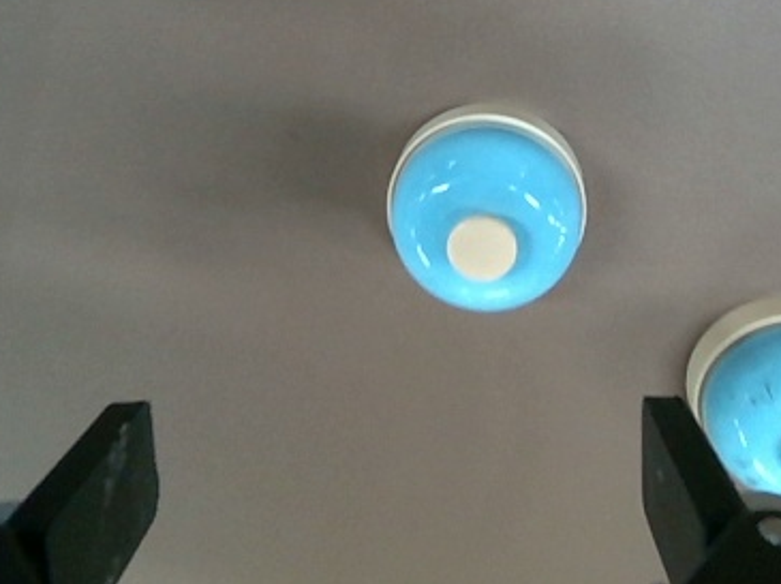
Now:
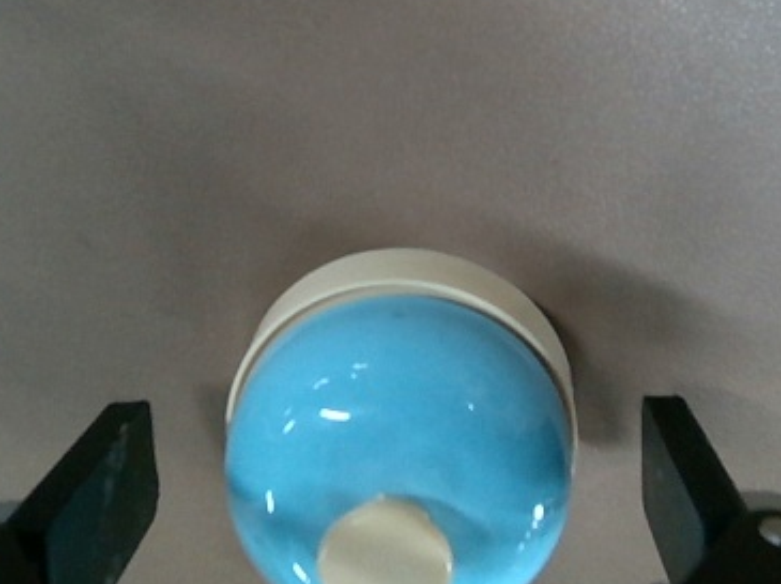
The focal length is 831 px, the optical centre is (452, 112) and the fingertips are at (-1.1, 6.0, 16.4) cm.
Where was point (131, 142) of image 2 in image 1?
[306, 68]
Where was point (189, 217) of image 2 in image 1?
[348, 105]
